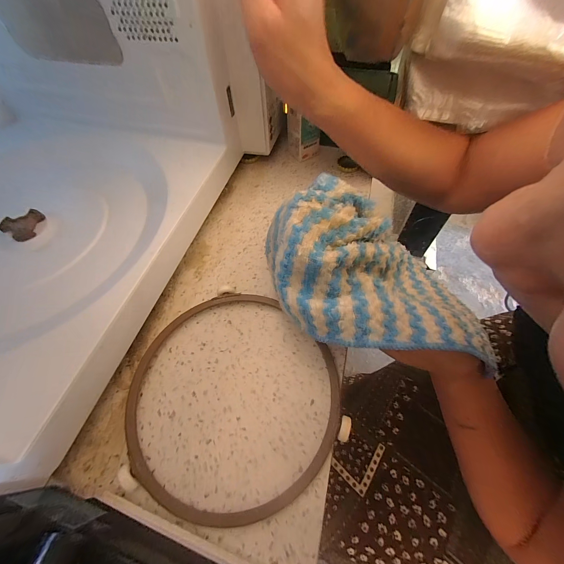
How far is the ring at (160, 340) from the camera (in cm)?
19.9
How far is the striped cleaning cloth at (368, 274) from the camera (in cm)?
17.9
